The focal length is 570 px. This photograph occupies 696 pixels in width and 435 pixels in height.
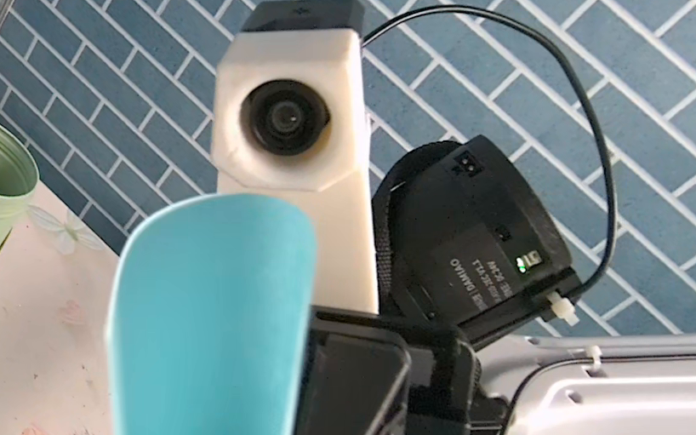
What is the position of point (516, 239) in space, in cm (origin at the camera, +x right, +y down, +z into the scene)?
(5.3, 0.8, 23.0)

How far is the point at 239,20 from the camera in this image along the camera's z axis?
0.662 meters

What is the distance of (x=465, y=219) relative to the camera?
235mm

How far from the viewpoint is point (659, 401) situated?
0.324 meters

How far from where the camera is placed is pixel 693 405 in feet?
1.079

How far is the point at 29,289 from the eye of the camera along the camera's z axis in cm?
54.3

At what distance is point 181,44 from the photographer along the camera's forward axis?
672 millimetres

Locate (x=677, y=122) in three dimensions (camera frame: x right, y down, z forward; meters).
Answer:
(0.285, -0.083, 0.678)

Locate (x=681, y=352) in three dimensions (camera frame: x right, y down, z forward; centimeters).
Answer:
(15.2, 6.3, 35.6)

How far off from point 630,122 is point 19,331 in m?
0.626

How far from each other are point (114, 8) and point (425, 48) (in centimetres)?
36.1

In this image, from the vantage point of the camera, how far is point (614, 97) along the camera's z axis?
26.52 inches

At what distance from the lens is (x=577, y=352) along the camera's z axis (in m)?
0.330

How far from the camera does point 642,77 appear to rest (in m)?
0.667
